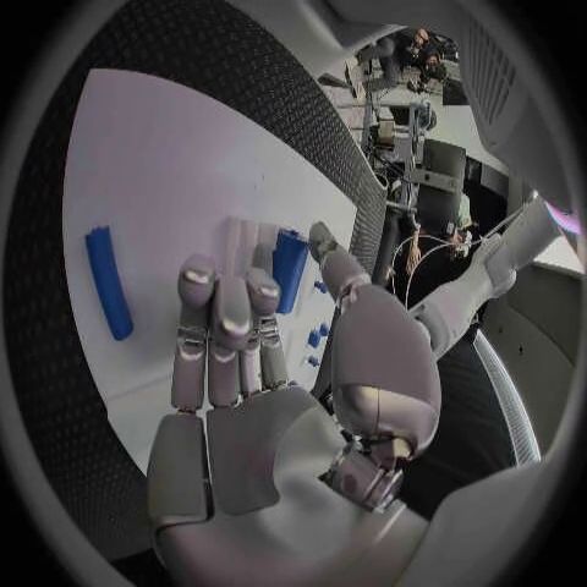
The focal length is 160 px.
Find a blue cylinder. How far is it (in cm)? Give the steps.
Pixel: (290, 256)
Edge pixels: (273, 268), (301, 276)
Size in pixels = sqrt((301 - 273)^2 + (276 - 268)^2) = 29 px
True size ≈ 2.6 cm
Depth = focal length * true size / size in pixels = 160 * 2.6 / 29 = 14.3 cm
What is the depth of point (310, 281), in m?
0.230
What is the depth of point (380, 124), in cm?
89.5
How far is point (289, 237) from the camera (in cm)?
13.4
